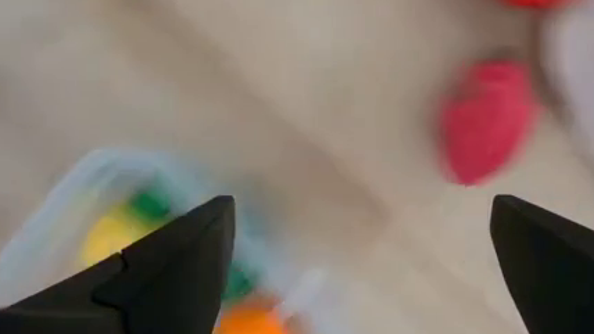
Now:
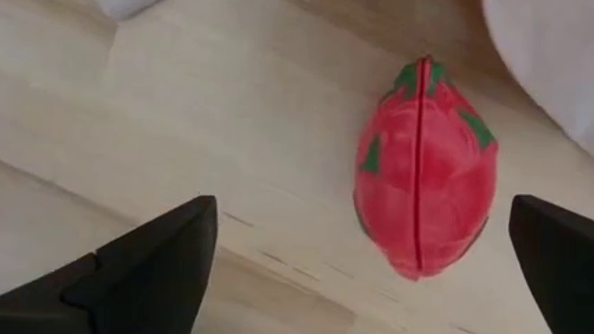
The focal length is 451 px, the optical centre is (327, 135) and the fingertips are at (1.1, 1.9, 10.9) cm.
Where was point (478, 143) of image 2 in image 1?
[517, 110]
